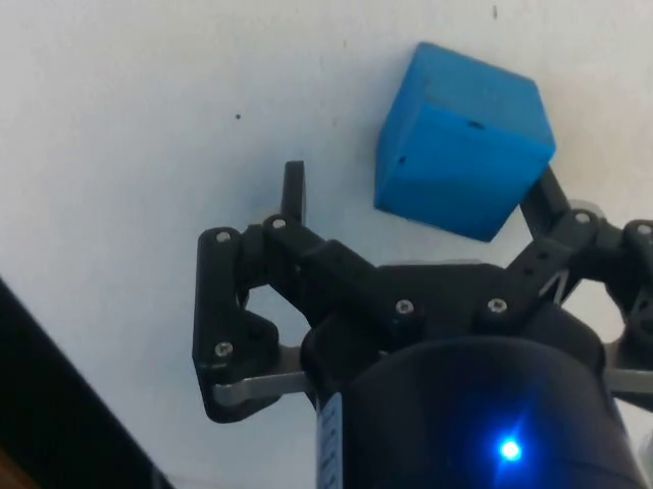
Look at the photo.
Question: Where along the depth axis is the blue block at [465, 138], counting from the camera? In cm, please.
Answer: About 19.7 centimeters.

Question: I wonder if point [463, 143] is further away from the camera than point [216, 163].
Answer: Nope.

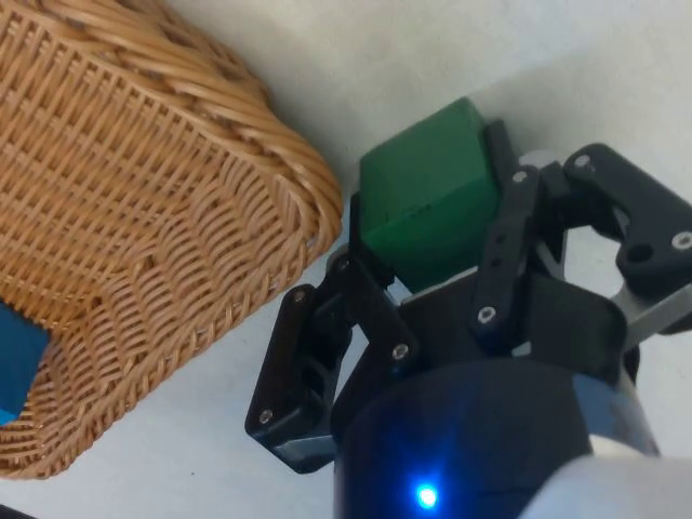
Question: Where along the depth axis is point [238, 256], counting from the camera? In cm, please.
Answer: About 24.7 centimeters.

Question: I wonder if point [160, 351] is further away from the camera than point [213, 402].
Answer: Nope.

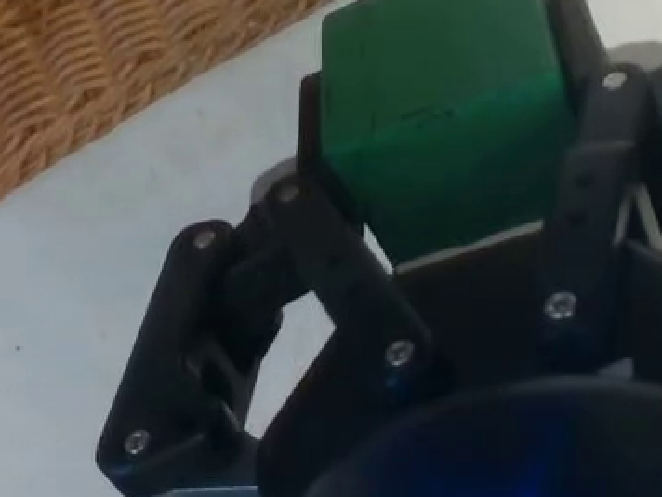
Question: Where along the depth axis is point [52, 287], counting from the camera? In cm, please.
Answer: About 53.0 centimeters.

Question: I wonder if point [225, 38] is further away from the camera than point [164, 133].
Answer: Nope.

